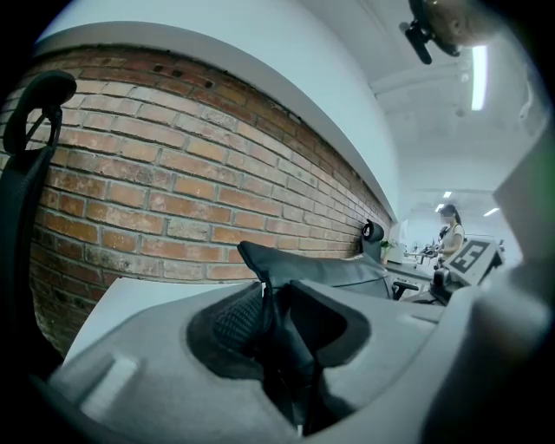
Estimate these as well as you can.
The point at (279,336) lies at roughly 87 mm from the camera.
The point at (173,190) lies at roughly 283 mm from the camera.
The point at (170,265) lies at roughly 287 mm from the camera.
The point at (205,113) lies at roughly 298 mm from the camera.
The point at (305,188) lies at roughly 562 mm from the camera.
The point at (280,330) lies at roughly 88 mm from the camera.
